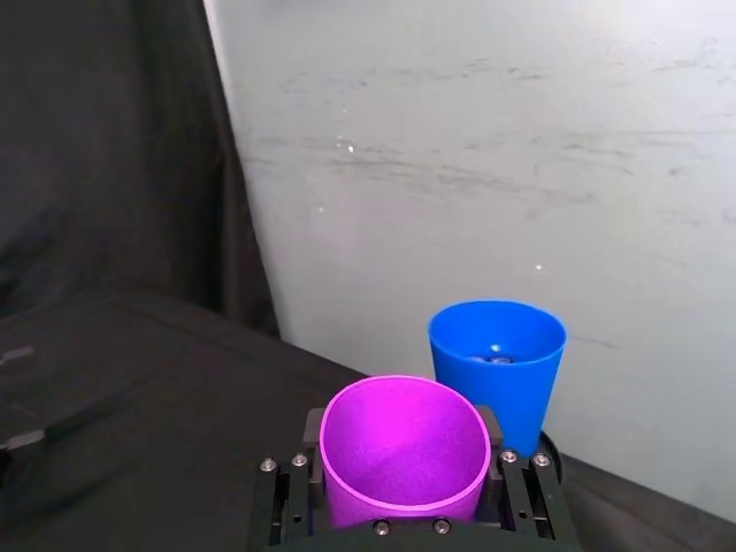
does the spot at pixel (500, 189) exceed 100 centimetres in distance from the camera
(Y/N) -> N.
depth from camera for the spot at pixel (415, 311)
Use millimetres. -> 774 millimetres.
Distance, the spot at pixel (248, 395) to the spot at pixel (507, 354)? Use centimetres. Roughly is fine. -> 31 centimetres.
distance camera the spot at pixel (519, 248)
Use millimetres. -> 611 millimetres.
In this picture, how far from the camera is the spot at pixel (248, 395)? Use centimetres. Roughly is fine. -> 46 centimetres.
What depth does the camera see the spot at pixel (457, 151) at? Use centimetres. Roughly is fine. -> 62 centimetres.
